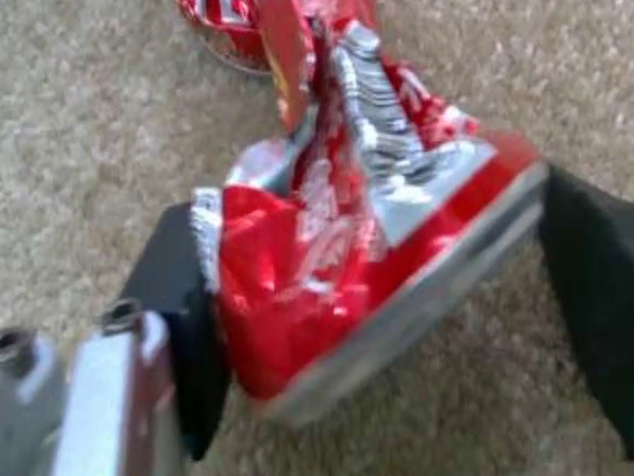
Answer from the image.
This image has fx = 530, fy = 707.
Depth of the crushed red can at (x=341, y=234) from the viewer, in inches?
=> 3.7 in.
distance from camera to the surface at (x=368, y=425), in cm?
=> 11.2 cm.
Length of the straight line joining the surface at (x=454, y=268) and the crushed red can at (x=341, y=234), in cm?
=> 2.0 cm.
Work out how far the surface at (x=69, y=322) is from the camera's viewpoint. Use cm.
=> 12.7 cm.
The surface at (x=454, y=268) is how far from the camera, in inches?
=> 3.6 in.
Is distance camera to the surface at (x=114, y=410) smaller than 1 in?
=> No.
